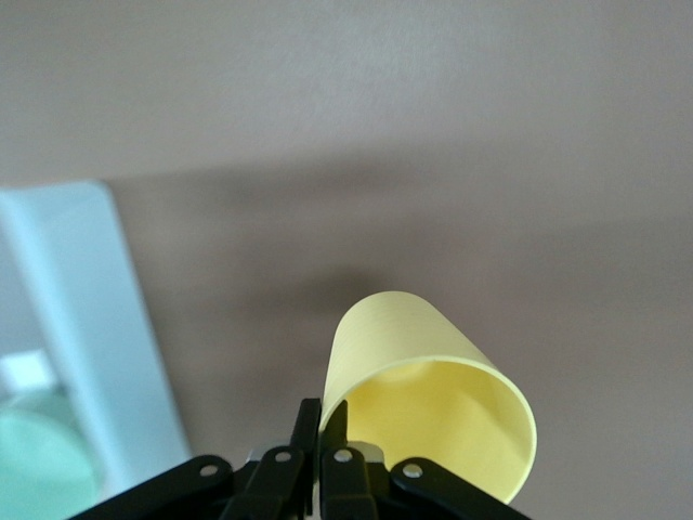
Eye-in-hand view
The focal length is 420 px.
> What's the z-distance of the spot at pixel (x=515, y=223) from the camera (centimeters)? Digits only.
31
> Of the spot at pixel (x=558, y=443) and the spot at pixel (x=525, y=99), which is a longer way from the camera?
spot at pixel (x=558, y=443)
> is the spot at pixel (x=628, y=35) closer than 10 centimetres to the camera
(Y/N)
N
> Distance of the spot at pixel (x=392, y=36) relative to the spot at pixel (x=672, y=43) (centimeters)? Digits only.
18
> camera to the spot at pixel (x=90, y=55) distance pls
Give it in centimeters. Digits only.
27
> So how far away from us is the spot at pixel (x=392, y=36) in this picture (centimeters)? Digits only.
27
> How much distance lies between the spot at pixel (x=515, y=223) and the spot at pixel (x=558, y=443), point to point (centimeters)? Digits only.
21
